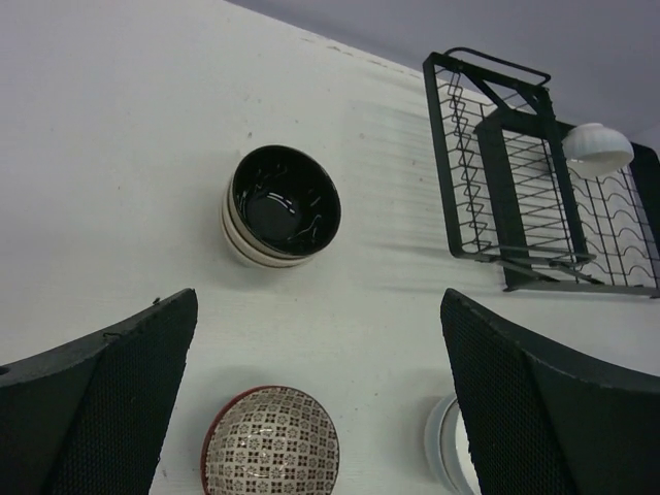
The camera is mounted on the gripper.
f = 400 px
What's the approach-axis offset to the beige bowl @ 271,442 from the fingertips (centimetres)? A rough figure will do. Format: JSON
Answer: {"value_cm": 4}
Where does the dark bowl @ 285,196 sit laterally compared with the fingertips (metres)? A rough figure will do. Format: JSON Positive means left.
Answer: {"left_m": 0.04}
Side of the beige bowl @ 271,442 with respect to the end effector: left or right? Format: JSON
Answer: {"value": "left"}
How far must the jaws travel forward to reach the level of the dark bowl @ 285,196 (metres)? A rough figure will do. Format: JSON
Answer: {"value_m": 0.25}
